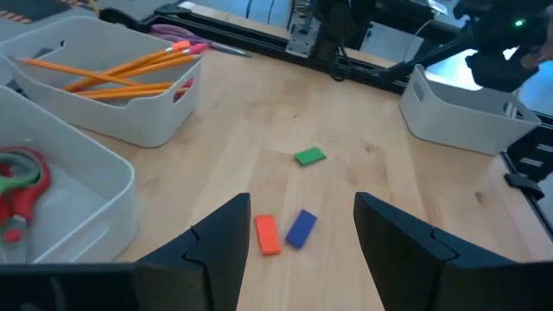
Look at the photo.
(1) Using screen coordinates where y increases downward, is the dy needed to move a cursor from the green eraser located at x=309, y=155 to the blue eraser located at x=298, y=233 positive or negative?
A. negative B. positive
Solution: B. positive
(2) If the photo is cropped starting at the lower edge, would the red rectangular eraser located at x=265, y=224 be removed before the green eraser located at x=309, y=155?
A. yes B. no
Solution: A. yes
